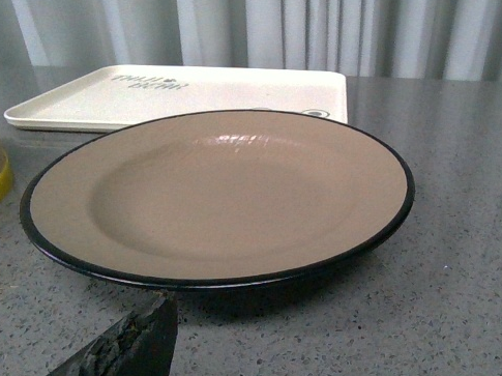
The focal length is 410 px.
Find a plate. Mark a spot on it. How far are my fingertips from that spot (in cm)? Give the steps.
Where the fingertips would meet: at (334, 303), depth: about 10.0 cm
Plate: at (246, 198), depth: about 28.6 cm
Forward = object depth - fingertip depth = 28.6 - 10.0 = 18.6 cm
Right of the fingertips: about -4.6 cm
Down from the fingertips: about -3.1 cm
Distance = sqrt(forward^2 + right^2 + down^2) = sqrt(18.6^2 + (-4.6)^2 + (-3.1)^2) = 19.4 cm
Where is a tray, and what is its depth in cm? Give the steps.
Location: (113, 97)
Opposite edges: (26, 101), (345, 90)
Size in pixels = sqrt((345 - 26)^2 + (101 - 90)^2) = 319 px
True size: about 40.2 cm
Depth = focal length * true size / size in pixels = 410 * 40.2 / 319 = 51.7 cm
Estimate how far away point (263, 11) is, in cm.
65.0
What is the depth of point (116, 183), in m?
0.270
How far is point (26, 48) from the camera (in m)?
0.712
